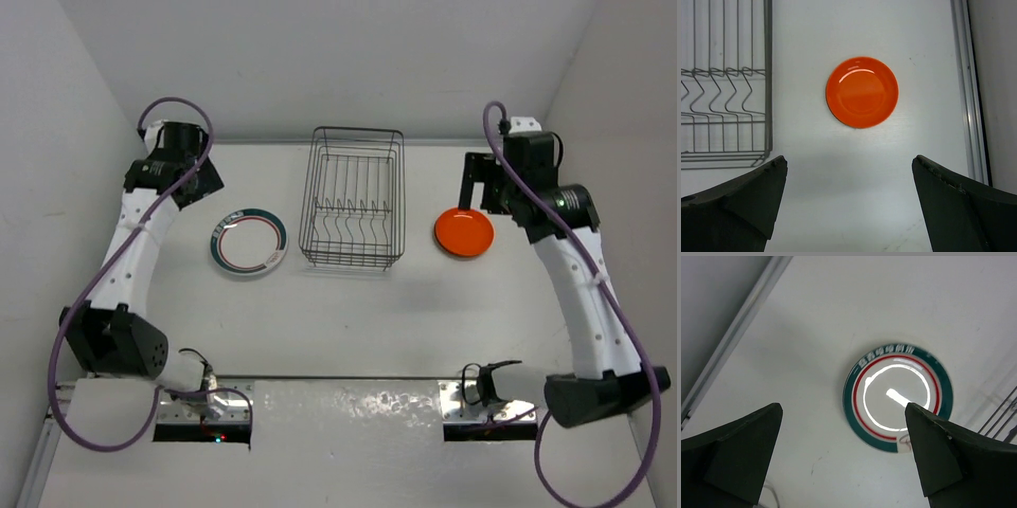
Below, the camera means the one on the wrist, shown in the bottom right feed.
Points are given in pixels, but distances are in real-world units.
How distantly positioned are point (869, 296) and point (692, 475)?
384mm

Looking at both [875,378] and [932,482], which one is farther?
[875,378]

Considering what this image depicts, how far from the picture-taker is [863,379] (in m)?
0.376

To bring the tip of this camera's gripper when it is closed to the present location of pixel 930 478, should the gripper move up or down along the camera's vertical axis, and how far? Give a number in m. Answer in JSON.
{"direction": "down", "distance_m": 0.032}

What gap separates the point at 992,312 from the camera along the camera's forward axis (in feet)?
1.256

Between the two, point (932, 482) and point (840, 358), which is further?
point (840, 358)

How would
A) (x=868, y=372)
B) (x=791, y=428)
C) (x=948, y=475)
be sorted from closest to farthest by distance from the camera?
(x=948, y=475) < (x=868, y=372) < (x=791, y=428)

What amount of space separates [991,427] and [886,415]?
0.681 feet

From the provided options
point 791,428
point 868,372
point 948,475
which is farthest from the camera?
point 791,428

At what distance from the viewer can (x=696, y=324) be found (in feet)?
1.310

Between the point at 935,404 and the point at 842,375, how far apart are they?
0.180 m

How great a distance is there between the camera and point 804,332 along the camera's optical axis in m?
0.391

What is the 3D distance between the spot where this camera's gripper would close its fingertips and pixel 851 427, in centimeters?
22.7

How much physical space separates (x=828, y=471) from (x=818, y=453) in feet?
0.134

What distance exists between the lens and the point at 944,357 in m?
0.389

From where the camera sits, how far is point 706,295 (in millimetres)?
385

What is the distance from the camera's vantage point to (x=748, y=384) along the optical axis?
0.398m

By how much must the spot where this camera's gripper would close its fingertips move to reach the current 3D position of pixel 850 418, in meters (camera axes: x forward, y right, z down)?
(0.220, 0.006, 0.044)

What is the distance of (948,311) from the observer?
384mm

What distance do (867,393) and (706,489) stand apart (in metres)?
0.320

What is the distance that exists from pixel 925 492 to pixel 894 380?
279mm

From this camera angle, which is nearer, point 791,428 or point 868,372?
point 868,372

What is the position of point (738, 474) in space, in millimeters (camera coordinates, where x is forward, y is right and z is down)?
(93, -51, 41)

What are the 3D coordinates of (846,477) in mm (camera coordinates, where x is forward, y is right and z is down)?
(406, -7, 184)

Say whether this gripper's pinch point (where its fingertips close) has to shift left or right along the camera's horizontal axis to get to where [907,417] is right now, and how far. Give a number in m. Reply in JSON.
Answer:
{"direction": "right", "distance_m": 0.047}

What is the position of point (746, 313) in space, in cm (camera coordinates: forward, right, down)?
(39.9, -20.3, -14.1)

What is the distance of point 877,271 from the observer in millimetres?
382
